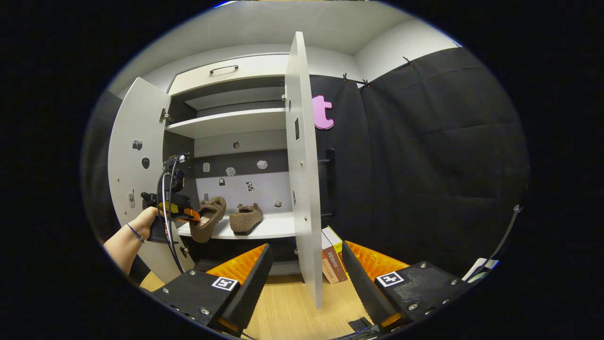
Is pixel (335,228) more than 630 mm from where the picture was taken?
Answer: Yes
Pixel (356,188) closer than pixel (186,223)?
Answer: No
How much extra distance from the camera does pixel (195,100) have compared with pixel (302,60)?
Answer: 288 mm
